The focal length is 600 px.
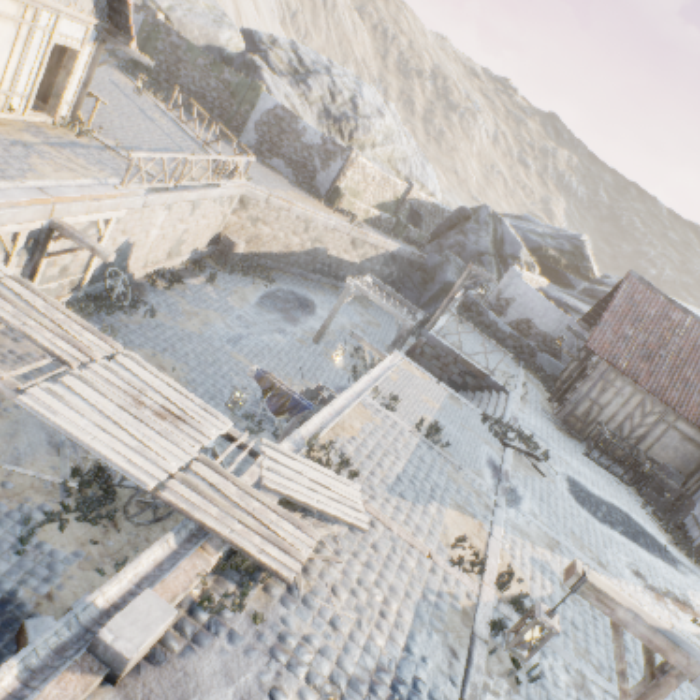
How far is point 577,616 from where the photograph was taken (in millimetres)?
10932

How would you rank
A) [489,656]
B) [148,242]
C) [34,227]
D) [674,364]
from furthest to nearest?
[674,364] > [148,242] > [34,227] > [489,656]

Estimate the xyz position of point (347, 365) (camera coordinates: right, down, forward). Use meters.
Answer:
(-0.05, 0.74, 24.83)

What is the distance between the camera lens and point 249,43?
40.5m

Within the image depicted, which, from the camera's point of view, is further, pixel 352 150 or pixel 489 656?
pixel 352 150

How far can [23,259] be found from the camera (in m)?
14.0

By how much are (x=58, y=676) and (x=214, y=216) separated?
2159cm

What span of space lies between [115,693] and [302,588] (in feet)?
9.21

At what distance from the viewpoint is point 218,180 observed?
23.3 m

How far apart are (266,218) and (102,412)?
2107cm

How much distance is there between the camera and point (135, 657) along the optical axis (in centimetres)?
539

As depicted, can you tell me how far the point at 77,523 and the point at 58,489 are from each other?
86cm

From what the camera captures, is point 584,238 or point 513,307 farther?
point 584,238

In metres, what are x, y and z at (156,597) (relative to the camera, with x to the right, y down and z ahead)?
(-1.93, 2.51, 5.96)

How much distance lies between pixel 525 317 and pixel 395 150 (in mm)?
21360

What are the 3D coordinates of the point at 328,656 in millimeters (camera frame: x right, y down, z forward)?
(-247, 3709, 6983)

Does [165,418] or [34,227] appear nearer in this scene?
[165,418]

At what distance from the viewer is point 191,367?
58.6ft

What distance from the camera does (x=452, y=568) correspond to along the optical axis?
394 inches

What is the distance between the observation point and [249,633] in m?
6.68

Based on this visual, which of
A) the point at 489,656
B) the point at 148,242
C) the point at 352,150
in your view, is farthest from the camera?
the point at 352,150

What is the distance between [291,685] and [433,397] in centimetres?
1135

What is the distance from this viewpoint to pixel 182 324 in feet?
65.2
